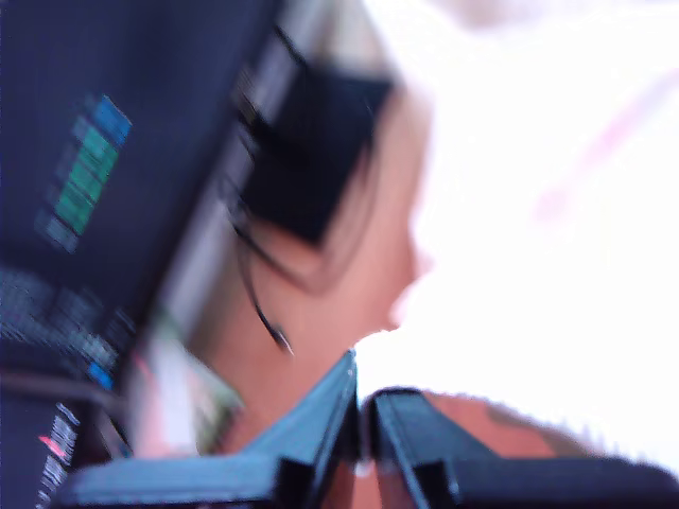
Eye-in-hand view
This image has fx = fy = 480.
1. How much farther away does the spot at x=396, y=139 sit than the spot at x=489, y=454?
About 35.9 centimetres further away.
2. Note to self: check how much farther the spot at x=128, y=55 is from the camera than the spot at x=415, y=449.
It's 25.6 centimetres deeper.
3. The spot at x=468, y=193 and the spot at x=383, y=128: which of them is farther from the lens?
That would be the spot at x=383, y=128.
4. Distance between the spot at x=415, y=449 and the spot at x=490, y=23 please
I get 41.4 centimetres.
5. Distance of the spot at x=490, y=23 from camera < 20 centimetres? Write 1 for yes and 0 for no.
0
